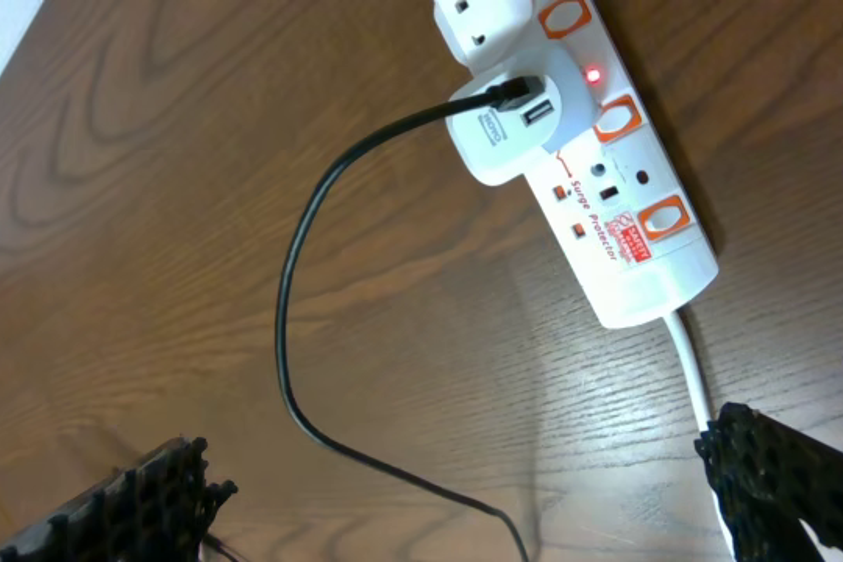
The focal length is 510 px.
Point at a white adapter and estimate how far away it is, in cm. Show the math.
Location: (506, 139)
Edge pixels: (458, 148), (583, 77)
Apparent span = sqrt((583 - 458)^2 + (148 - 77)^2) = 144 px
Real span ≈ 6.4 cm
Distance = focal length * real span / apparent span = 510 * 6.4 / 144 = 22.7 cm
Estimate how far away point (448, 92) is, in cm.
29.8
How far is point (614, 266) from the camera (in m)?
0.27
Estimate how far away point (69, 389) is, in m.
0.64
